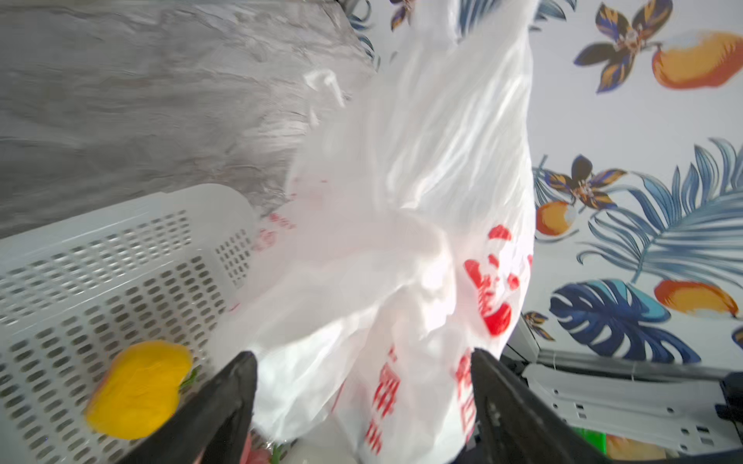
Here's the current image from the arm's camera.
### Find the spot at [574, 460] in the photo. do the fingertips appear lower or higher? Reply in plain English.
The fingertips are higher in the photo.

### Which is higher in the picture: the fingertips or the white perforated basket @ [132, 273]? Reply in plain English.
The white perforated basket @ [132, 273] is higher in the picture.

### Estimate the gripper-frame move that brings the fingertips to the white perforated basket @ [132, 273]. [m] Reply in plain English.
You'd move 0.246m left, 0.083m down and 0.159m forward.

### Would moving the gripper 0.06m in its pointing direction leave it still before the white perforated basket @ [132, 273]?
Yes

